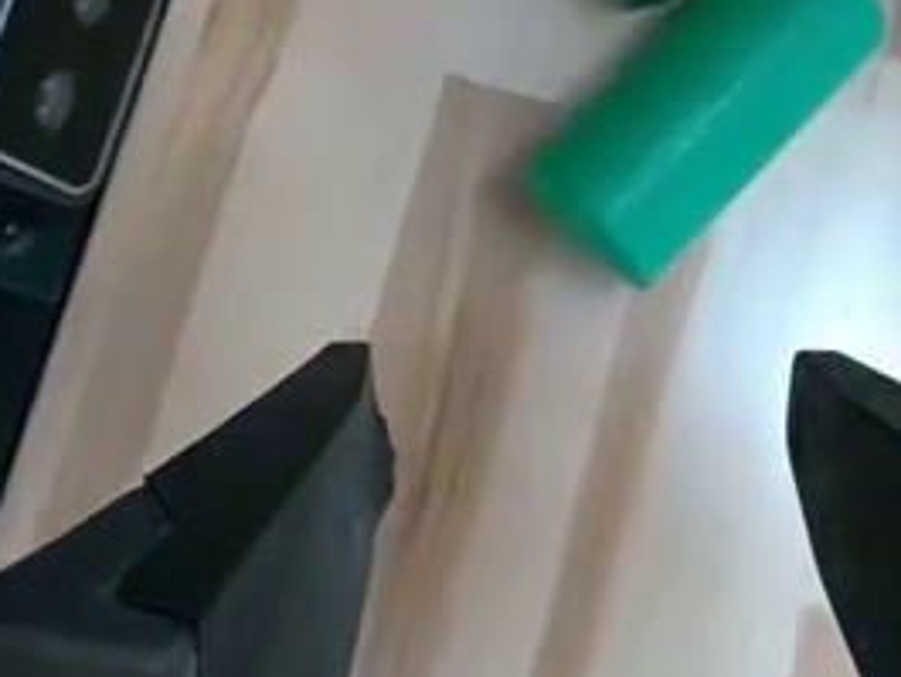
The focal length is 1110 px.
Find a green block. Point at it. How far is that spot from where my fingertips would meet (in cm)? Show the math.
Where the fingertips would meet: pixel (591, 395), depth ≈ 10.9 cm
Green block: pixel (715, 93), depth ≈ 17.9 cm
Forward = object depth - fingertip depth = 17.9 - 10.9 = 7.0 cm
Right of the fingertips ≈ 2.7 cm
Down from the fingertips ≈ -3.7 cm
Straight-line distance = √(forward² + right² + down²) = √(7.0² + 2.7² + (-3.7)²) = 8.4 cm
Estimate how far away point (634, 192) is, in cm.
17.6
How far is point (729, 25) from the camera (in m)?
0.182
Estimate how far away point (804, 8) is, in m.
0.181
